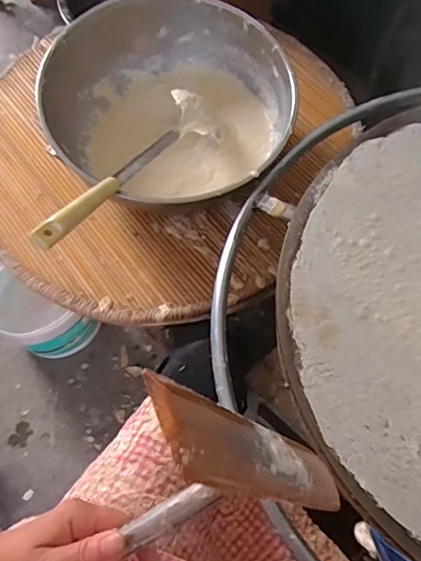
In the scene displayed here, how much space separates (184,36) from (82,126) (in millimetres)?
215

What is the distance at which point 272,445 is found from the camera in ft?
1.034

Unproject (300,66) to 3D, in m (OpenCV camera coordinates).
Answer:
(0.154, -0.367, 0.849)

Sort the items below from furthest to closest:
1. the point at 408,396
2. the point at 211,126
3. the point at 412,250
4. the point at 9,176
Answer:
1. the point at 9,176
2. the point at 211,126
3. the point at 412,250
4. the point at 408,396

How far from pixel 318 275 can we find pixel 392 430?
0.172 meters

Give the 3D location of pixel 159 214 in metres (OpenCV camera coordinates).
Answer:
(-0.076, -0.098, 0.743)

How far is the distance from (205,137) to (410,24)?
0.826 m

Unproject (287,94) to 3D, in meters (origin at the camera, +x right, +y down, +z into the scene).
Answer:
(0.111, -0.269, 0.715)

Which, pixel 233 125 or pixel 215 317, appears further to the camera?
pixel 233 125

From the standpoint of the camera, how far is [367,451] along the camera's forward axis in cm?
45.6

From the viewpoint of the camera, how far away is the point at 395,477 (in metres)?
0.444

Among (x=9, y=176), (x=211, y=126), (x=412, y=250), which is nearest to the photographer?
(x=412, y=250)

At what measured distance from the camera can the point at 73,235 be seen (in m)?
0.740

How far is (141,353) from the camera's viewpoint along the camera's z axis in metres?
1.127

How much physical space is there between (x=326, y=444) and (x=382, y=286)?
0.176 m

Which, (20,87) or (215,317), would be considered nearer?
(215,317)

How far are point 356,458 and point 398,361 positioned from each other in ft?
0.345

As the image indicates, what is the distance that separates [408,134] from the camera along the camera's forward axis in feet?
2.020

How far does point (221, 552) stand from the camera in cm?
55.3

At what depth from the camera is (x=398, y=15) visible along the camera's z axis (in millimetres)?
1232

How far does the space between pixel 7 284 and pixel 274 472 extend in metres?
0.968

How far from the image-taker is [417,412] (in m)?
0.469

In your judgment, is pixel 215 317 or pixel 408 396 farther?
pixel 215 317
